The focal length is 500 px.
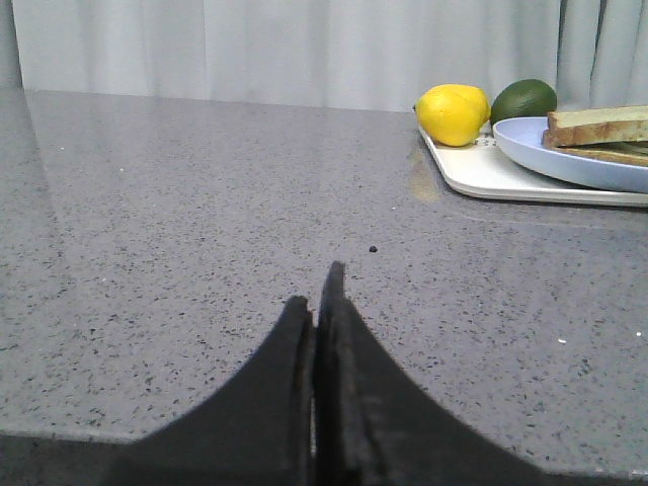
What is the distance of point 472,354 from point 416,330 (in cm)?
3.0

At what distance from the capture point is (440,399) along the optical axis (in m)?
0.213

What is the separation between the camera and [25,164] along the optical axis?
468 millimetres

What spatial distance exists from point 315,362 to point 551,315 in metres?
0.207

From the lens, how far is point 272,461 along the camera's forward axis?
58 mm

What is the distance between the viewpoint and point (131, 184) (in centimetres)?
43.0

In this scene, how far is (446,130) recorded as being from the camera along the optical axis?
21.61 inches

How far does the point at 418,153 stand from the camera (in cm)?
55.8

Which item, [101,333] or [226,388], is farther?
[101,333]

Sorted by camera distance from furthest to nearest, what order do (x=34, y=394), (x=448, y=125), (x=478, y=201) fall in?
(x=448, y=125)
(x=478, y=201)
(x=34, y=394)

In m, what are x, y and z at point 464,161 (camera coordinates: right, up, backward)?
(0.148, 0.062, -0.527)

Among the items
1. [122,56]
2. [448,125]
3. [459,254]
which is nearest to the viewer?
[459,254]

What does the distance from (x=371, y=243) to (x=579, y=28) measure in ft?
1.817

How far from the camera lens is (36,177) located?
436mm

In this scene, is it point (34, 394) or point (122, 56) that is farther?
point (122, 56)

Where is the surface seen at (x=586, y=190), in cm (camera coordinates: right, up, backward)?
(22.0, 2.5, -42.0)

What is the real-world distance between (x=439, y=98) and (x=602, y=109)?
0.544ft

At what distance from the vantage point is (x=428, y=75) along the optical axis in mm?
744

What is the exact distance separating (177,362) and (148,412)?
0.097 ft

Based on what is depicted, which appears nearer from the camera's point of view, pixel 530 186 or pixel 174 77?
pixel 530 186

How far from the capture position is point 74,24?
734 millimetres

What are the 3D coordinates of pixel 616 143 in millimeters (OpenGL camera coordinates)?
(283, 75, -487)

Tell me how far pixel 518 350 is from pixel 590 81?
2.077ft
